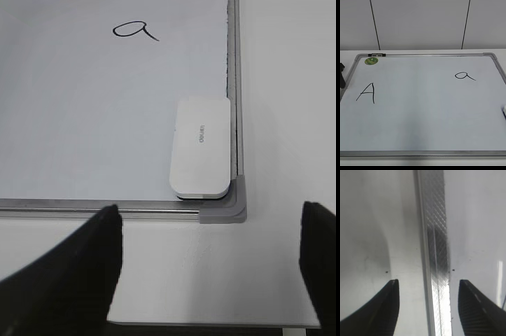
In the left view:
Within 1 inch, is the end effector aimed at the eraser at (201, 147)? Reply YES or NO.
NO.
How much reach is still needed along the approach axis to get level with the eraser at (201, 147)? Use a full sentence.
The forward distance from the fingertips along the tool axis to the eraser at (201, 147) is 0.225 metres.
